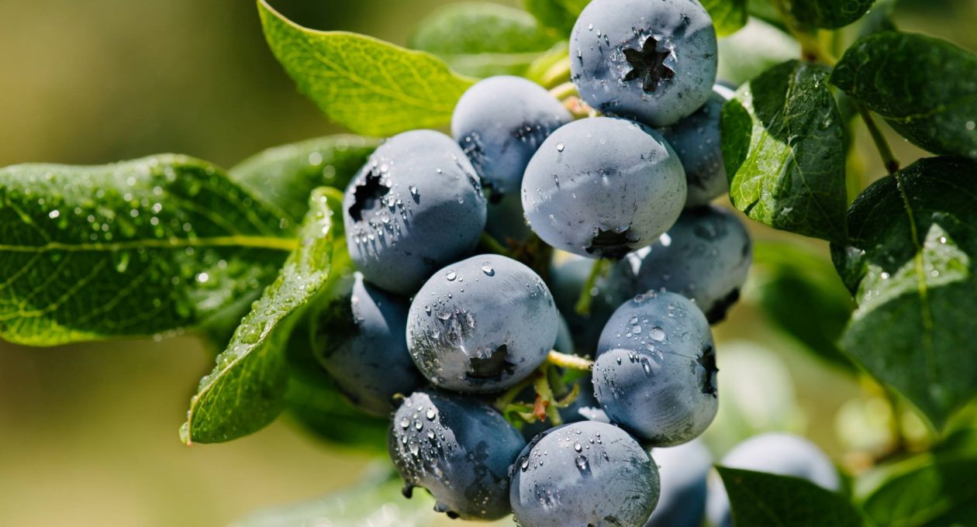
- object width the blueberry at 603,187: 1.6 centimeters
